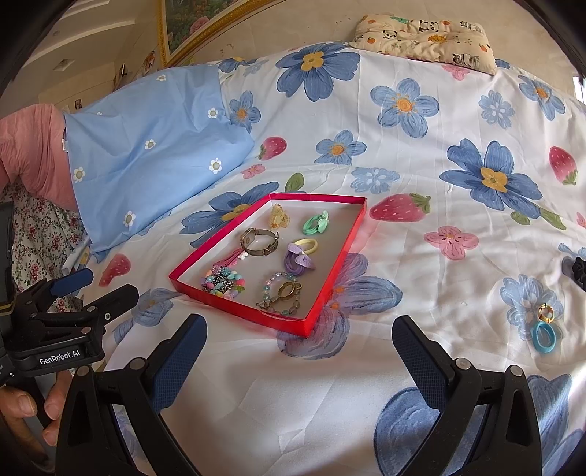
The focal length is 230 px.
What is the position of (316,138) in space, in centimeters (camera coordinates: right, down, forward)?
(5.8, -33.5, 60.9)

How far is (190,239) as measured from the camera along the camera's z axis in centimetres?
42.2

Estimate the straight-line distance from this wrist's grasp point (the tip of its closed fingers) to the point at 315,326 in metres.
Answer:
0.091

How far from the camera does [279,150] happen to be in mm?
682

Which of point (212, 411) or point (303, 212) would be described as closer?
point (212, 411)

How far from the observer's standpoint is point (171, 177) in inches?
22.35

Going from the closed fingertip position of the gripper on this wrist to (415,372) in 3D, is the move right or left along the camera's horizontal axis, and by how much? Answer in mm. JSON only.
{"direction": "right", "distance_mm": 50}

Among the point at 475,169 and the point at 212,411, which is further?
the point at 475,169

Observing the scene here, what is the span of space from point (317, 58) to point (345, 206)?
1.587 ft

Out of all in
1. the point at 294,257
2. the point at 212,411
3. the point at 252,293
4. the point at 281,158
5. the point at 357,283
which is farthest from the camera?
the point at 281,158

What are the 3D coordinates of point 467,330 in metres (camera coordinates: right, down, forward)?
(0.158, 0.073, 0.155)

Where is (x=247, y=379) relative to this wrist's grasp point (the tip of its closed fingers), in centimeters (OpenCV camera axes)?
(-4.0, 6.5, 2.6)

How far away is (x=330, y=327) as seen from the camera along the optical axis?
8.08 inches

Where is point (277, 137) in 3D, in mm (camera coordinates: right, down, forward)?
(-66, -379, 684)

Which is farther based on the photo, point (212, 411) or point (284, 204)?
point (284, 204)

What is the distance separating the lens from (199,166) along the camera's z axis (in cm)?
61.5

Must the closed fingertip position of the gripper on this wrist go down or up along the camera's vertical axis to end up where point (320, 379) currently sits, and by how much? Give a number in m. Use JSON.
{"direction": "down", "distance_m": 0.057}

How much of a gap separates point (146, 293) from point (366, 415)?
33.5cm

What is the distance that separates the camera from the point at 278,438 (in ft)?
0.368

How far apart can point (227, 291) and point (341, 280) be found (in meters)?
0.140

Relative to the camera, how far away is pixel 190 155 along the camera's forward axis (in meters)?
0.605

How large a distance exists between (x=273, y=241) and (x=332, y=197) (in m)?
0.156

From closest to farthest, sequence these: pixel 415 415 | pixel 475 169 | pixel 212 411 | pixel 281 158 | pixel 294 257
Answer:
pixel 415 415
pixel 212 411
pixel 294 257
pixel 475 169
pixel 281 158

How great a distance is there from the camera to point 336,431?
112mm

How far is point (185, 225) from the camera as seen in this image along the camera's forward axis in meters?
0.478

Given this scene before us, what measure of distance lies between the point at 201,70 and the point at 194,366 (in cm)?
108.3

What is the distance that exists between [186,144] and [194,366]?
0.736 m
